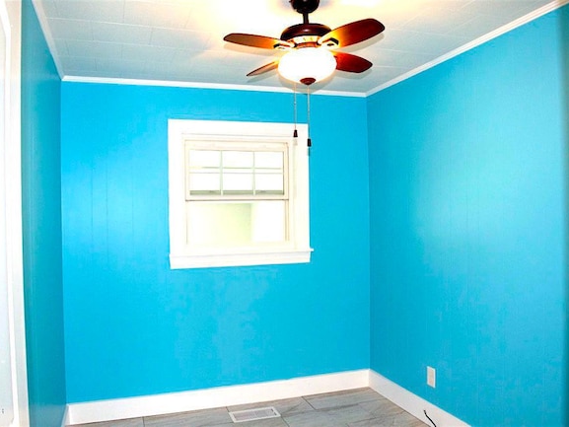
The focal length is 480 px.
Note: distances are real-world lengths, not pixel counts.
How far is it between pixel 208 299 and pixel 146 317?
0.48 m

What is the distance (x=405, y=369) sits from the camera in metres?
3.67

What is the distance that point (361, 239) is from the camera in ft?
13.7

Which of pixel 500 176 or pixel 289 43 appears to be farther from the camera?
pixel 500 176

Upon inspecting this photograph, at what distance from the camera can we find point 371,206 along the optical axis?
4162mm

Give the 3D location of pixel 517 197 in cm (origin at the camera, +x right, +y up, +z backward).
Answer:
(128, 9, -267)

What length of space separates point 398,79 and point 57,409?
326 centimetres

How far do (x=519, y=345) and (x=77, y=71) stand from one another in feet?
10.9

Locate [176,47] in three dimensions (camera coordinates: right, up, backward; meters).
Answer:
(-0.66, 1.01, -2.90)

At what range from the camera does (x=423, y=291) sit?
3.45m

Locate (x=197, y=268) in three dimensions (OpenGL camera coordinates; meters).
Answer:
(-0.68, -0.43, -3.71)

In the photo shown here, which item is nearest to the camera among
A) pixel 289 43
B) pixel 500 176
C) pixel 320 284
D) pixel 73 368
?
pixel 289 43

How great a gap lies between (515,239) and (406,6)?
138cm

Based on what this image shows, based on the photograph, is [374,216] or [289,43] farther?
[374,216]

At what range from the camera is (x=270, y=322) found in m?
3.91

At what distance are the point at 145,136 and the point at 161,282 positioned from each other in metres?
1.12

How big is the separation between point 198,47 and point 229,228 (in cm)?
153

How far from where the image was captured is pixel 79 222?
11.3 feet

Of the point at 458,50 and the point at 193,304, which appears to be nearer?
the point at 458,50

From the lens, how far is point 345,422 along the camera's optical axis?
11.3 feet

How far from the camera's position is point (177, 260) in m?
3.65

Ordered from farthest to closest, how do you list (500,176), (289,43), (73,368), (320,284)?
(320,284), (73,368), (500,176), (289,43)

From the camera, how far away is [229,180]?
3.91 m
